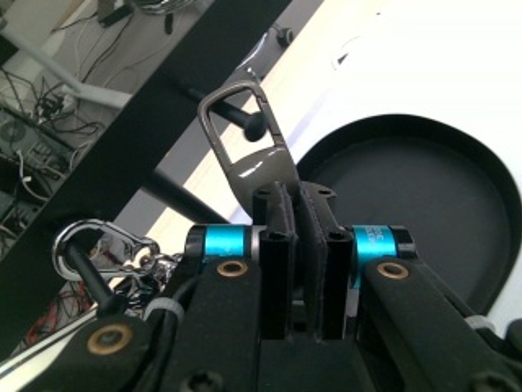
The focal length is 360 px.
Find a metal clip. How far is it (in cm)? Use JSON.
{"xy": [105, 227], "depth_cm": 12.3}
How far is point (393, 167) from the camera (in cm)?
27.2
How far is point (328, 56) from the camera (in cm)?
36.4
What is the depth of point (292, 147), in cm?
31.8
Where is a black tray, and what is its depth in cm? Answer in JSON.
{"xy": [413, 175], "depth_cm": 26.4}
